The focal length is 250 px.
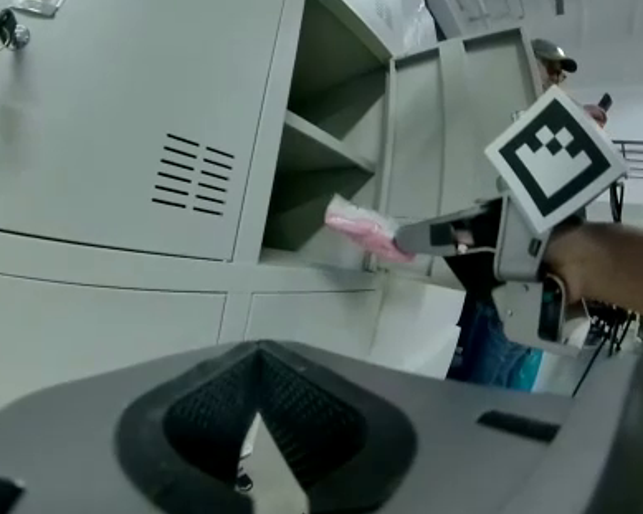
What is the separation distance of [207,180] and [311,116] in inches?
21.36

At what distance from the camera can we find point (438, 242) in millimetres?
209

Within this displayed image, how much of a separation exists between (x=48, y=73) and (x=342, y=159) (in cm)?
43.5

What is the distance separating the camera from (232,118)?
19.6 centimetres

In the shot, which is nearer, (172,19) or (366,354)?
(172,19)

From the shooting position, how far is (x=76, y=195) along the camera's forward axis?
11.6 cm

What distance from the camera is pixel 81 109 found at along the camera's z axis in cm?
10.3

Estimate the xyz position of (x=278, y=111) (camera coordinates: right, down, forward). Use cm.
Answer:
(-4.0, -15.4, 23.4)

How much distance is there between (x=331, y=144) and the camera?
386 millimetres

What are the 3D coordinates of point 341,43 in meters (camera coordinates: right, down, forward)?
(0.062, -0.404, 0.389)

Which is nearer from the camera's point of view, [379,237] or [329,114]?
[379,237]

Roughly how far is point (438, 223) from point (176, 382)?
0.680 ft

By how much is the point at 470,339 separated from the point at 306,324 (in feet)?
5.511

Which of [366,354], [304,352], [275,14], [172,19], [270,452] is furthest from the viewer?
[366,354]

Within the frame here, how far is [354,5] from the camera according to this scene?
1.006ft

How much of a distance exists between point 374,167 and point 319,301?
0.300 meters

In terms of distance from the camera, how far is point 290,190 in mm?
661

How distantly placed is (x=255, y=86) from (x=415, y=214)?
0.310 meters

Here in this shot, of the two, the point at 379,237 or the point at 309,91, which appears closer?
the point at 379,237

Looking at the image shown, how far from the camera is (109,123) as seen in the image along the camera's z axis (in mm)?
121

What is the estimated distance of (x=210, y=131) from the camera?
18.3 cm

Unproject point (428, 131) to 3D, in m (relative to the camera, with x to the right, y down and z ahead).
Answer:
(0.189, -0.202, 0.390)

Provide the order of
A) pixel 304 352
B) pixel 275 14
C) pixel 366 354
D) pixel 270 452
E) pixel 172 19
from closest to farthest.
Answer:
pixel 304 352
pixel 172 19
pixel 275 14
pixel 270 452
pixel 366 354
